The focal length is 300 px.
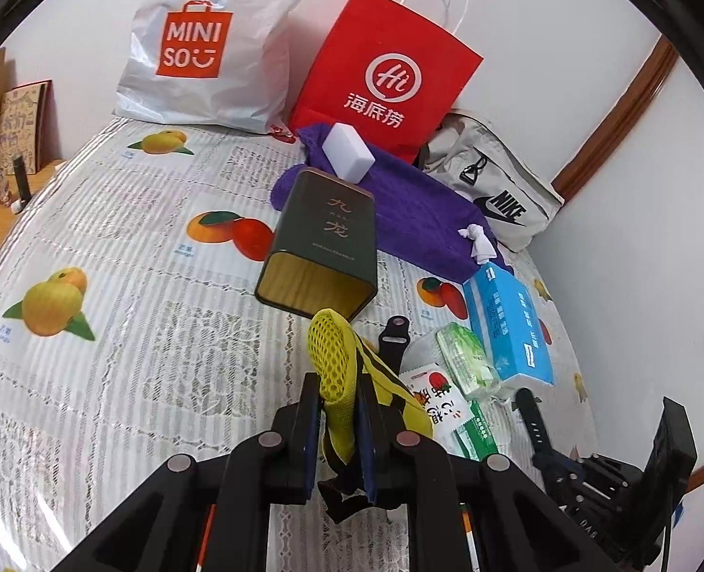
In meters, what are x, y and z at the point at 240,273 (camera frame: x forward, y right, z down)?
(0.231, -0.092, -0.011)

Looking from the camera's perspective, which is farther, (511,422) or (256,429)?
(511,422)

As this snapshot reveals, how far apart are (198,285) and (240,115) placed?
26.1cm

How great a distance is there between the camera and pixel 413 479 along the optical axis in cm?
5.9

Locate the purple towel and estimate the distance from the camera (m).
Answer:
(417, 209), 0.449 m

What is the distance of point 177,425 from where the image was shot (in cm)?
14.1

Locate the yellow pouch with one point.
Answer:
(341, 382)

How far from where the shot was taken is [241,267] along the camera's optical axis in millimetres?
236

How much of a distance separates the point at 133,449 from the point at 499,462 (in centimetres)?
18.3

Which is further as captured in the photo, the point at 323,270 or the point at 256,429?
the point at 323,270

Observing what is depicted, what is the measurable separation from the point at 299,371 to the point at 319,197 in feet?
0.458

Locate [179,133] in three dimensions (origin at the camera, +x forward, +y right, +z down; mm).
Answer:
(303, -223, -208)

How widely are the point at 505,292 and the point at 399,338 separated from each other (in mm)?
157

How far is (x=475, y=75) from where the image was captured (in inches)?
18.02

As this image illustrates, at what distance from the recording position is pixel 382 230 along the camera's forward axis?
320mm

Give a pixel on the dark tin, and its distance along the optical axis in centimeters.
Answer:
(324, 247), 20.2 centimeters

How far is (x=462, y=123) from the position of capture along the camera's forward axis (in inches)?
17.72

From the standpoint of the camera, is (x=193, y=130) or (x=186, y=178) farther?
(x=193, y=130)

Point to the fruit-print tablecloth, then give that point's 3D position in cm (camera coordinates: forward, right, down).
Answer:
[116, 281], at (17.1, -17.7, -0.7)

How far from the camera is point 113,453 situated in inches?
4.26

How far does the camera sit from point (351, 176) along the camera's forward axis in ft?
1.256
